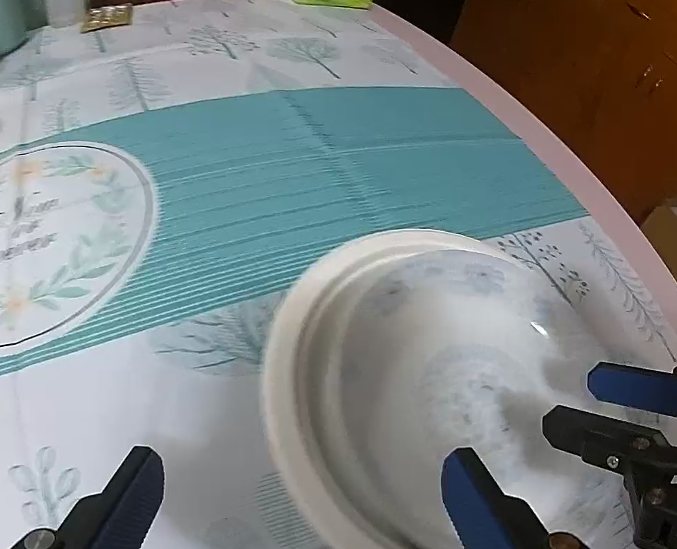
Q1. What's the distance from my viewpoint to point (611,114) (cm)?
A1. Around 142.7 cm.

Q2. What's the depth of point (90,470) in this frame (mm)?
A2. 166 mm, roughly.

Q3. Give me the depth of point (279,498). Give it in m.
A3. Its depth is about 0.181 m.

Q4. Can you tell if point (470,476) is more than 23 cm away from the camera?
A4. no

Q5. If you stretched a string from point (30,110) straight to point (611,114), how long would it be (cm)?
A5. That's roughly 184.8 cm.

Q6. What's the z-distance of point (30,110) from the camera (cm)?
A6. It's about 33.5 cm away.

